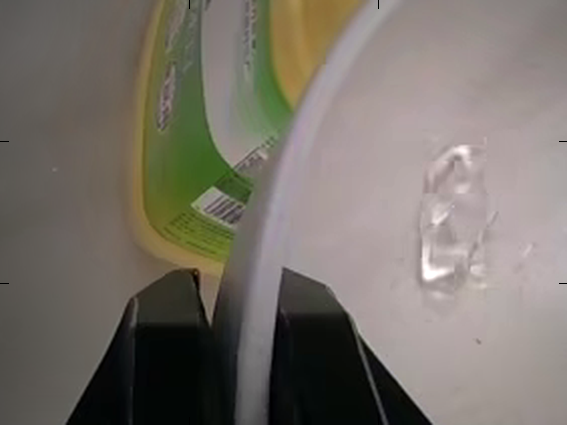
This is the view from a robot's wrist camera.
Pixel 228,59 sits 0.183 metres from the camera.
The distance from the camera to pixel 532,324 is 0.144 metres.
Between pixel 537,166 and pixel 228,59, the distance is 0.076 metres.
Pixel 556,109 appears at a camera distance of 0.134 metres.
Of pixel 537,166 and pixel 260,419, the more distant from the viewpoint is pixel 537,166.
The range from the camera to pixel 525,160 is 0.138 metres.
